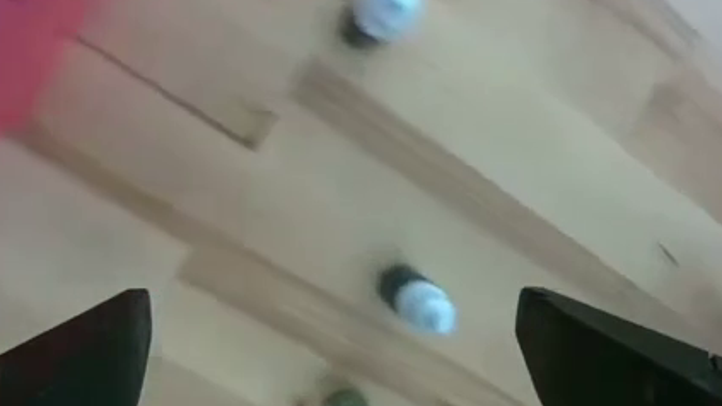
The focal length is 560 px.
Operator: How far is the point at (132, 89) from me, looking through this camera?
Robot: 19.8 centimetres
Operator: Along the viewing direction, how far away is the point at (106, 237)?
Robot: 20.2 centimetres
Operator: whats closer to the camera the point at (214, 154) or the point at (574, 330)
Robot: the point at (574, 330)
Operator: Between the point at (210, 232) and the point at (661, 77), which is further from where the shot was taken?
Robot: the point at (661, 77)
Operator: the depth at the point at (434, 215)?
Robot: 23.3 centimetres
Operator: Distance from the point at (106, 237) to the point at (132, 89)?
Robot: 5.7 centimetres
